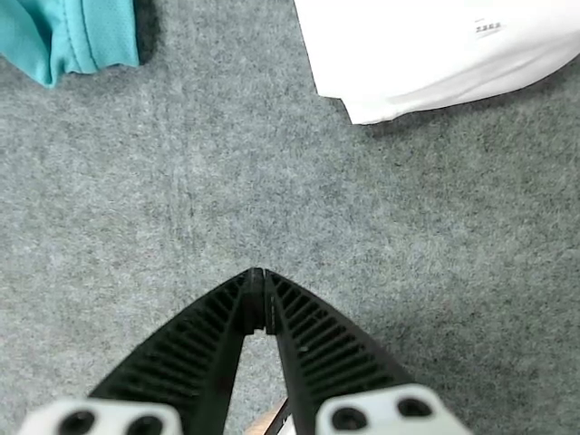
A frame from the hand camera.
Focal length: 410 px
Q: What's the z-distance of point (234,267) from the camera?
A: About 20.5 centimetres
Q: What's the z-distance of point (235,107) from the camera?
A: About 19.0 centimetres
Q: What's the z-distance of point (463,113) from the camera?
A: About 18.1 centimetres
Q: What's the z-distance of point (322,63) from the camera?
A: About 18.0 centimetres
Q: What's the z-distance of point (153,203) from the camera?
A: About 20.3 centimetres
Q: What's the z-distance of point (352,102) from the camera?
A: About 17.1 centimetres
